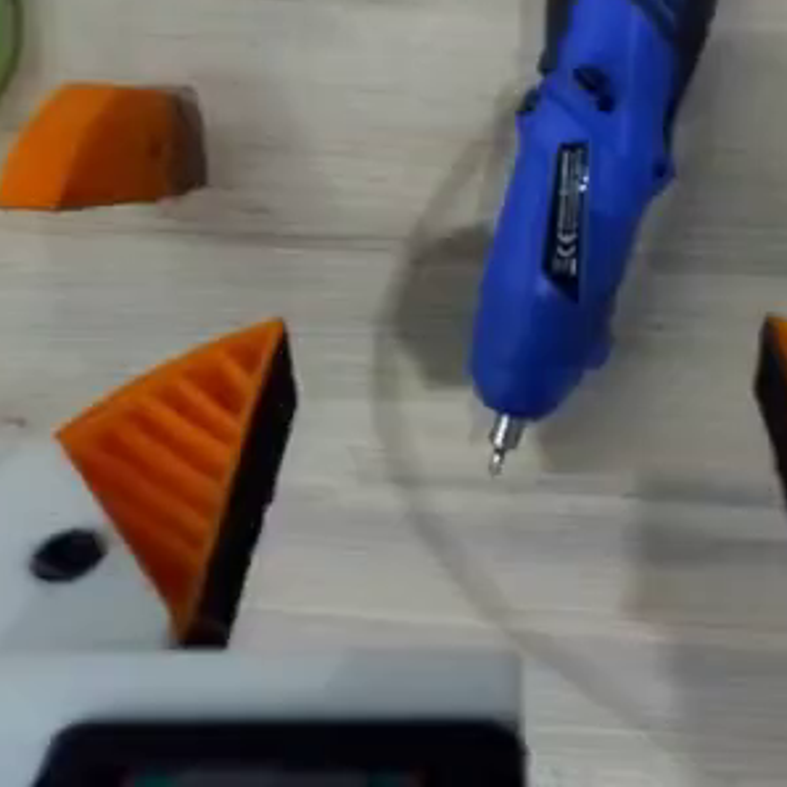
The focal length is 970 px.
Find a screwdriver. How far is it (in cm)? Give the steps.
Location: (587, 154)
Edges: (515, 131), (671, 168)
Apparent span = √((671 − 515)² + (168 − 131)²) = 160 px
True span ≈ 5.3 cm
Depth = focal length × true span ÷ apparent span = 970 × 5.3 ÷ 160 = 32.1 cm
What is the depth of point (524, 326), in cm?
31.7
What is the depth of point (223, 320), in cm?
36.8
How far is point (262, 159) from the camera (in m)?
0.358
